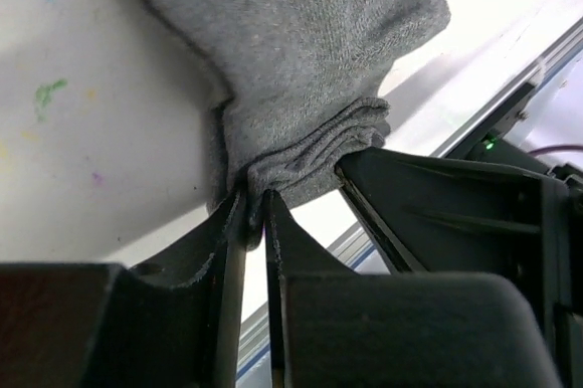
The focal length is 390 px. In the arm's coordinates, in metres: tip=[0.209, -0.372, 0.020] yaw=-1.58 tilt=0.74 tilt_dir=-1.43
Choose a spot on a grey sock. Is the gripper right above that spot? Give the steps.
Grey sock: at (301, 0)
Going straight down, the gripper lands at: (256, 195)
Error right in the picture ≈ 0.012 m
Error up in the picture ≈ 0.074 m
Picture right, in the arm's axes = (cos(yaw), sin(yaw)) = (cos(-1.58), sin(-1.58)) = (-0.009, -1.000)
Picture up, in the arm's axes = (-sin(yaw), cos(yaw)) = (1.000, -0.009)
Move = error right · picture right + error up · picture up = 0.012 · (-0.009, -1.000) + 0.074 · (1.000, -0.009) = (0.074, -0.013) m
New position = tip + move = (0.209, -0.372) + (0.074, -0.013) = (0.283, -0.385) m
Distance to move = √(0.074² + (-0.013)²) = 0.075 m
Lined up (within 0.02 m)? 0.075 ≥ 0.02, so no
